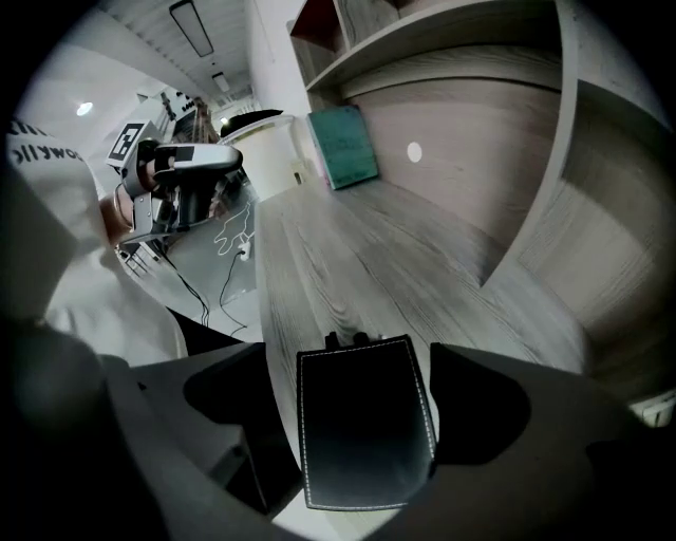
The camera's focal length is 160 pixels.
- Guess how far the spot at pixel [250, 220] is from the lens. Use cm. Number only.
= 166
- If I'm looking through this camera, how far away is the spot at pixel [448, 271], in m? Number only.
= 0.23
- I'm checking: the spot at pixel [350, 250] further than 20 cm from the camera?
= yes
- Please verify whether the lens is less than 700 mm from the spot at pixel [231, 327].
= no
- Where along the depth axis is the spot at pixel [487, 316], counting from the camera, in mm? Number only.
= 169
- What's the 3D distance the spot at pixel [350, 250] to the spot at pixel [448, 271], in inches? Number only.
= 7
